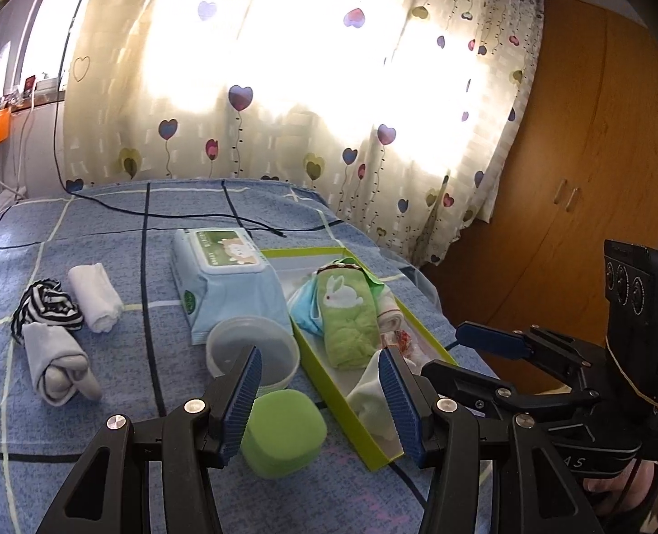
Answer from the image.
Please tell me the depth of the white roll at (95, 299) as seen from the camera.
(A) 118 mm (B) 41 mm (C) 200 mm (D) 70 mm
C

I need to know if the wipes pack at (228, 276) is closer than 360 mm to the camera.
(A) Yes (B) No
A

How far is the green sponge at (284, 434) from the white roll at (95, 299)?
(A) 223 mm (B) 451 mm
A

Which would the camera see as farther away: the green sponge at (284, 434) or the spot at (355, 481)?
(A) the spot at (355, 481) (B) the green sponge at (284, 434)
A

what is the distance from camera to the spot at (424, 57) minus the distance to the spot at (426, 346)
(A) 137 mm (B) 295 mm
B

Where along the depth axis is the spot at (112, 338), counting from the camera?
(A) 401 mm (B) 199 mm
B

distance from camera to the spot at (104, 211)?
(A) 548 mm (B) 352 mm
B

